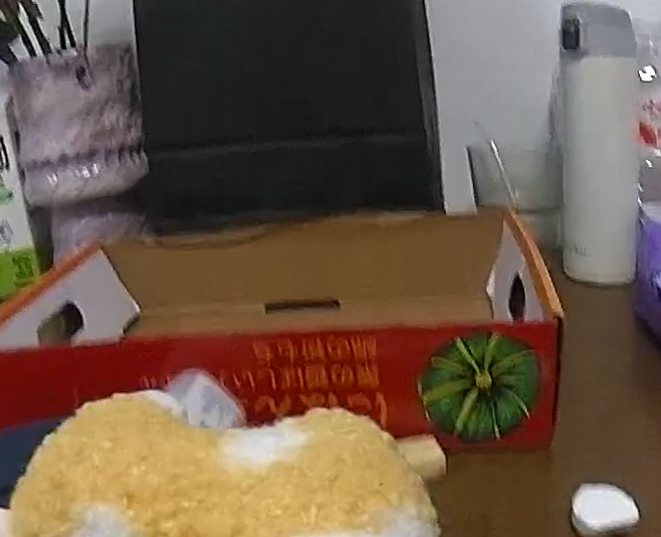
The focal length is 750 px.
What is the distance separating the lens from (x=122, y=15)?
73.3 centimetres

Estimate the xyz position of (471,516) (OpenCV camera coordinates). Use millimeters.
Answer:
(62, 106, 308)

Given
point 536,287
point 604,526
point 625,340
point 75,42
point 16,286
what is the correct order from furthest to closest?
point 16,286
point 75,42
point 625,340
point 536,287
point 604,526

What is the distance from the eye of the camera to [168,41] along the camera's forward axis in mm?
631

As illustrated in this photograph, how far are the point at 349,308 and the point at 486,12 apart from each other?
0.321 metres

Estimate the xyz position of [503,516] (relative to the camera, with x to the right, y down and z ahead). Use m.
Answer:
(0.076, 0.105, 0.306)

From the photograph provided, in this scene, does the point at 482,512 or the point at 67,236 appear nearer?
the point at 482,512

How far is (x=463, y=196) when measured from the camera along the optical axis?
0.716m

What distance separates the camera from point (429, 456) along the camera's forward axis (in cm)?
33.8

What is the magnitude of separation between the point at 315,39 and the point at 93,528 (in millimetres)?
532

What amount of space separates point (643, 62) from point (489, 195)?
0.620 ft

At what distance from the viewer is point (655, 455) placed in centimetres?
33.9

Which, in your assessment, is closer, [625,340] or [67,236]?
[625,340]

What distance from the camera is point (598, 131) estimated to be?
1.826ft

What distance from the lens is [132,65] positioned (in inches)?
27.02

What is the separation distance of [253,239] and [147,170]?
15.6 centimetres

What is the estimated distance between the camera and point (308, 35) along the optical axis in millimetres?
604

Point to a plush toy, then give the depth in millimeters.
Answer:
[228,531], 124 millimeters
